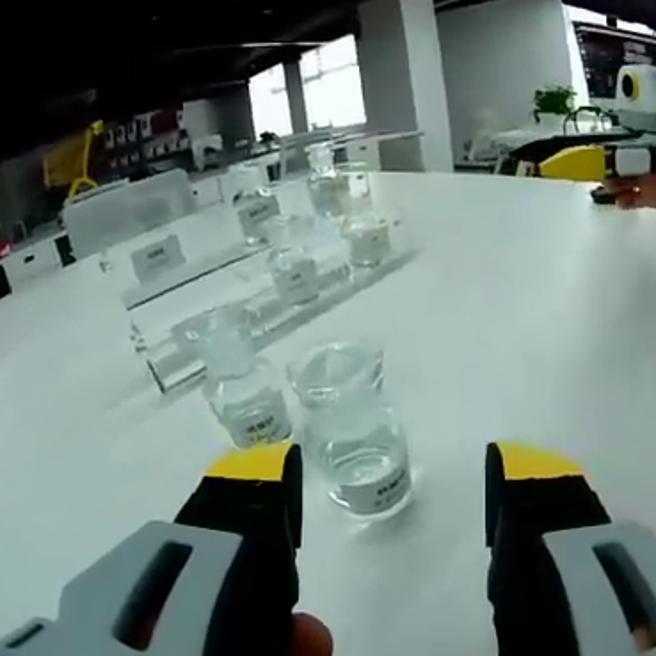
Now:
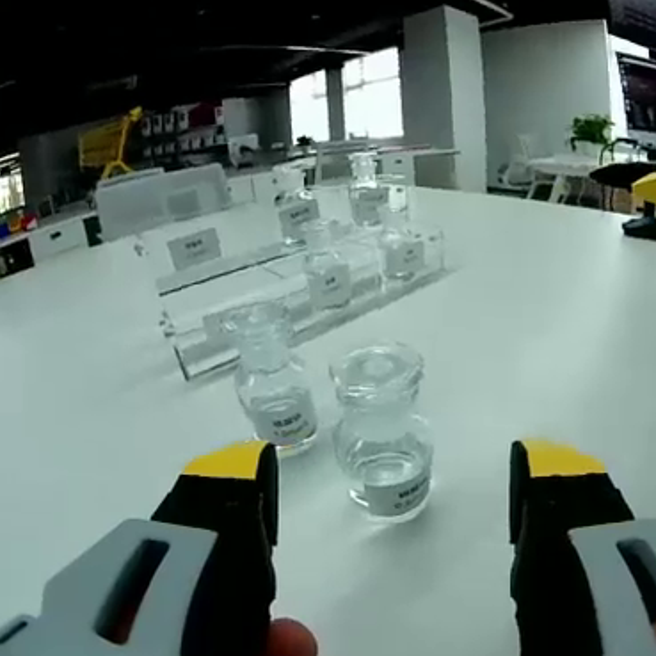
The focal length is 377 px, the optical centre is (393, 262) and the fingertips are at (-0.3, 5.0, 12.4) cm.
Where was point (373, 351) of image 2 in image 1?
[332, 348]
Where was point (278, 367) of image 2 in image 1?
[245, 371]
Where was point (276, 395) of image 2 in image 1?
[248, 399]
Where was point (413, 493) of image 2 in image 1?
[392, 488]
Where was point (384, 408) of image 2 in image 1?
[351, 404]
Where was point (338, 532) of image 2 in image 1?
[324, 532]
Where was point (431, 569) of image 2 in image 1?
[419, 565]
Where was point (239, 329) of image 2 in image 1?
[201, 338]
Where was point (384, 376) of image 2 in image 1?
[345, 372]
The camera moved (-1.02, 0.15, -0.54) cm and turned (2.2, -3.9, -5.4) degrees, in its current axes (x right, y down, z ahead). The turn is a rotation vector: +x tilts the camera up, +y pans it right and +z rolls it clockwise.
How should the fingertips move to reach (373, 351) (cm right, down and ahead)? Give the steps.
Match in image 1: (332, 348)
Lens distortion: too large to triangulate
Estimated depth: about 15.7 cm
Right of the camera = (x - centre x) * depth / focal length = (373 - 393) * 15.7 / 377 = -0.8 cm
Down from the camera = (y - centre y) * depth / focal length = (351 - 262) * 15.7 / 377 = 3.7 cm
From the fingertips = (right, down, depth) - fingertips = (-0.8, 3.7, 15.7) - (-0.3, 5.0, 12.4) = (-0.5, -1.3, 3.3) cm
If I closed now, would that point be between the fingertips? no
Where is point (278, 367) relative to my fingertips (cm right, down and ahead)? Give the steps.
Match in image 1: (245, 371)
Lens distortion: too large to triangulate
Estimated depth: about 19.6 cm
Right of the camera: about -6.4 cm
Down from the camera: about 5.8 cm
From the fingertips = (right, down, depth) - fingertips = (-6.4, 5.8, 19.6) - (-0.3, 5.0, 12.4) = (-6.1, 0.8, 7.2) cm
If I closed now, would that point be between the fingertips? no
